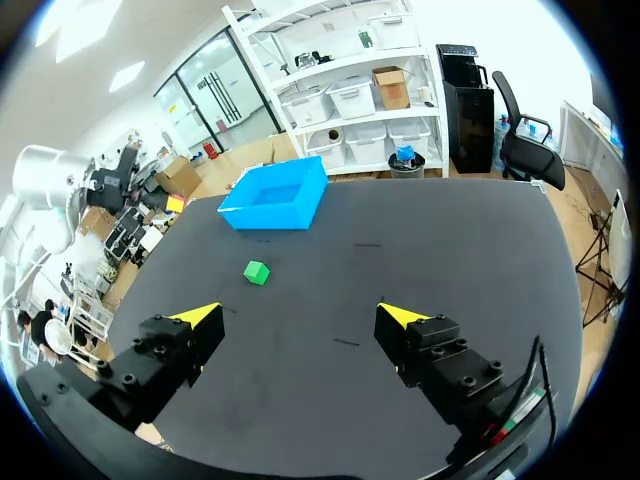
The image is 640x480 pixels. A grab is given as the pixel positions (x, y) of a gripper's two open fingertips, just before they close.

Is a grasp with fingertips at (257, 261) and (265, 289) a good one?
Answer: Yes

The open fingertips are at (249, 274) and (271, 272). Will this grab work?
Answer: Yes

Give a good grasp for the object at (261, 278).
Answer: [[251, 288], [267, 263]]

